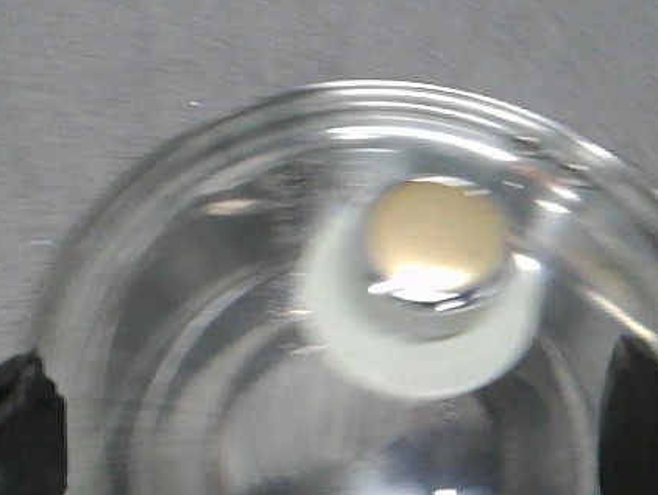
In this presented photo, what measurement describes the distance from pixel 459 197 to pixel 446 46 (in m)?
0.375

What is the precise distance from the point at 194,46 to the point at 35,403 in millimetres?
482

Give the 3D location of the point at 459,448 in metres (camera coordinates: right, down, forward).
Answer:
(0.057, 0.089, 0.335)

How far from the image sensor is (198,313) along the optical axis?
0.318m

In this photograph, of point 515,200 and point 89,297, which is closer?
point 89,297

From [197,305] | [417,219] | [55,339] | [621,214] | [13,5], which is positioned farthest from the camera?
[13,5]

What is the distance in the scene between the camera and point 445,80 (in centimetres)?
53.9

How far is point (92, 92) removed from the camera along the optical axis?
20.01 inches

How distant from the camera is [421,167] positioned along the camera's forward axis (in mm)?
320

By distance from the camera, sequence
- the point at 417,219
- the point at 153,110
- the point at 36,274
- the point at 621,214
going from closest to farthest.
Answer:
the point at 417,219
the point at 621,214
the point at 36,274
the point at 153,110

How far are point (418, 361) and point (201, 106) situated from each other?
0.339m

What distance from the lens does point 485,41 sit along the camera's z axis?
0.568m

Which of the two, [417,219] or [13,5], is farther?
[13,5]

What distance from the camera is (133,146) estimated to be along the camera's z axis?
0.483m

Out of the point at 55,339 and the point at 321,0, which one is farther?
the point at 321,0

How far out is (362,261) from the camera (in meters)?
0.208

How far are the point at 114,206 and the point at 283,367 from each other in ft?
0.373

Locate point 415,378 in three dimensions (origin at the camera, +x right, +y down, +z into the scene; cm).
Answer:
(2.4, 3.6, 20.9)

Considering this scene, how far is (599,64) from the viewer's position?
55.9 cm

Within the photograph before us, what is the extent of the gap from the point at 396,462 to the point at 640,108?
33.4 cm

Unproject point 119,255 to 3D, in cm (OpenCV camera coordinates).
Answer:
(-7.5, 0.3, 27.7)

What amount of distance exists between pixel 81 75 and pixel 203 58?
0.081 metres

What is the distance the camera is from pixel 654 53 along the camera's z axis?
570 mm
